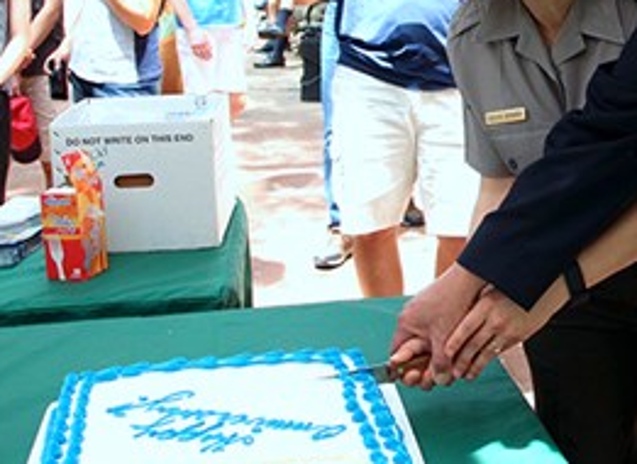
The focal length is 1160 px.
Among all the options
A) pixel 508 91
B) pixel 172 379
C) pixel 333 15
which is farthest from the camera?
pixel 333 15

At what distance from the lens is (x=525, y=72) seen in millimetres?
2147

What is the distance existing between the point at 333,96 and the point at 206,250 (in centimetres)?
131

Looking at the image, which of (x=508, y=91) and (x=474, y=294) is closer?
(x=474, y=294)

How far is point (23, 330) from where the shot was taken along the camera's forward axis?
2046mm

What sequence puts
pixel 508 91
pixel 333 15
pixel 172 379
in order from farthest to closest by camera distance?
pixel 333 15 > pixel 508 91 > pixel 172 379

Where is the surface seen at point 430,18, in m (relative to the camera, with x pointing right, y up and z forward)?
(0.35, 0.67, 3.58)

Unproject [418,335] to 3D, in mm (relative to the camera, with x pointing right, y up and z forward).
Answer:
(147, -150, 1713)

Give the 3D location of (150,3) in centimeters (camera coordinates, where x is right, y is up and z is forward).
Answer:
(-67, 91, 465)

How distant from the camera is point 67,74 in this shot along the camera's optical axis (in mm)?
5189

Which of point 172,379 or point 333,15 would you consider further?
point 333,15

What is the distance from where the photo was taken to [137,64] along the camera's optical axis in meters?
4.75

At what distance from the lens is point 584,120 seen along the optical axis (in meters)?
1.80

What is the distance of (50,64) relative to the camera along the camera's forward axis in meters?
5.04

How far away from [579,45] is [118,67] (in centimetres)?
296

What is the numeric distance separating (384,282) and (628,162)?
2.07m

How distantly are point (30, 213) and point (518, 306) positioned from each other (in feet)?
4.60

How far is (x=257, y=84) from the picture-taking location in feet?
39.3

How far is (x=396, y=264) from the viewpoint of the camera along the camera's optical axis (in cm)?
383

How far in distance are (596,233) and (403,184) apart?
6.41 feet

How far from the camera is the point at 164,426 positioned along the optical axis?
4.87 feet

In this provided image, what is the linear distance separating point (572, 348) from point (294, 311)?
529 millimetres
